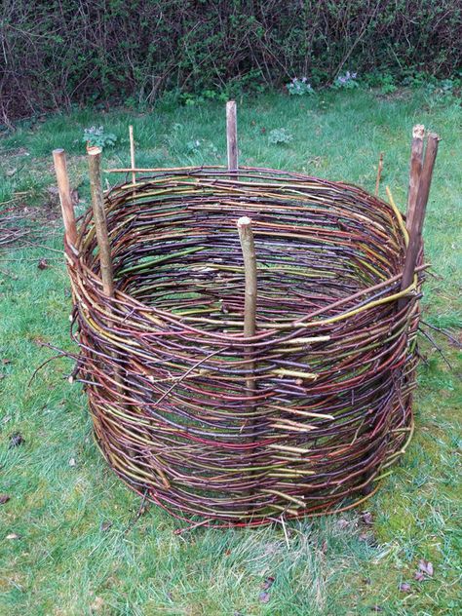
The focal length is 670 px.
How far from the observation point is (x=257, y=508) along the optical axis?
2.47m

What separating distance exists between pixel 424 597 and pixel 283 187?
1781 mm

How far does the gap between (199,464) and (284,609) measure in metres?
0.56

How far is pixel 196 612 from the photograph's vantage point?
7.39ft

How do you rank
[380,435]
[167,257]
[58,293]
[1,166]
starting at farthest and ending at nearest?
[1,166] > [58,293] > [167,257] > [380,435]

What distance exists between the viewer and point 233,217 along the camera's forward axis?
10.7 ft

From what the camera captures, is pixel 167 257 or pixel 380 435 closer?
pixel 380 435

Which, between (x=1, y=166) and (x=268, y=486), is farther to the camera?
(x=1, y=166)

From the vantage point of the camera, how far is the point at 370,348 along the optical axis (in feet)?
7.39

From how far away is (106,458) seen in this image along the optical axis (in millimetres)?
2818

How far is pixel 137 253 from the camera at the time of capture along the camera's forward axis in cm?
320

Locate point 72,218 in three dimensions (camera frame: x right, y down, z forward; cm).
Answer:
(-61, -34, 256)

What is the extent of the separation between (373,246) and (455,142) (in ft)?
12.1

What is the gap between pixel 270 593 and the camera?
228 centimetres

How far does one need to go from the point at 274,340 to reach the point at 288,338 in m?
0.04

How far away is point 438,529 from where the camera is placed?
2.47 m

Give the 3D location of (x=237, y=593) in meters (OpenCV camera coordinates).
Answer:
(0.02, 0.98, 2.30)

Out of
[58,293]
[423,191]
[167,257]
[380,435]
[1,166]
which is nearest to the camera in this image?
[423,191]

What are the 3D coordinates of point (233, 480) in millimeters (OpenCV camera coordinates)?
(9, 608, 2359)

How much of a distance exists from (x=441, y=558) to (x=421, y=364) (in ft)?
3.90

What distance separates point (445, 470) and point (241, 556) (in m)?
0.94

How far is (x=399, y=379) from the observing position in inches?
97.8

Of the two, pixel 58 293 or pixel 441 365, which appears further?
pixel 58 293
